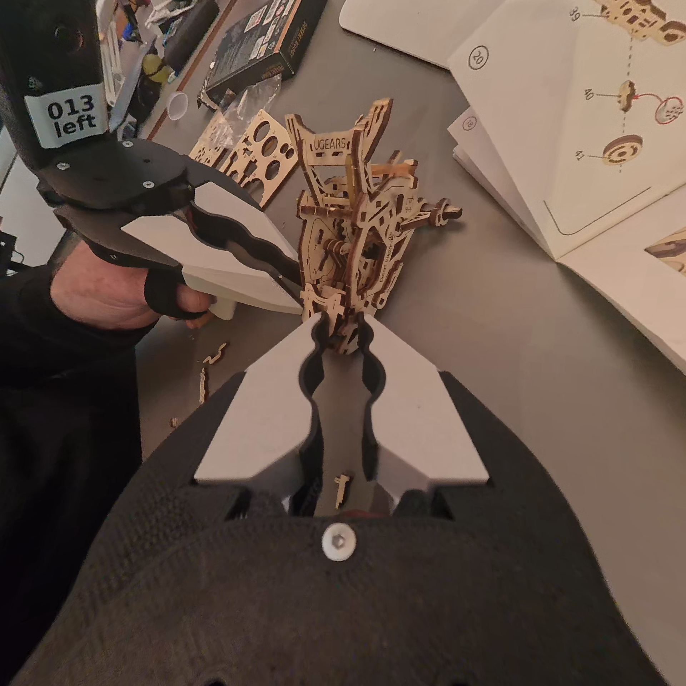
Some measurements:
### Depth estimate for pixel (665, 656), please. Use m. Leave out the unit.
0.082

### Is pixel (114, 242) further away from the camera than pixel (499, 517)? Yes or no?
yes

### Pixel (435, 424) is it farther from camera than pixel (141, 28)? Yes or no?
no

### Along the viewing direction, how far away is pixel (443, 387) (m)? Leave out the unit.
0.088

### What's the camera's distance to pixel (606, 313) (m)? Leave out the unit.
0.109

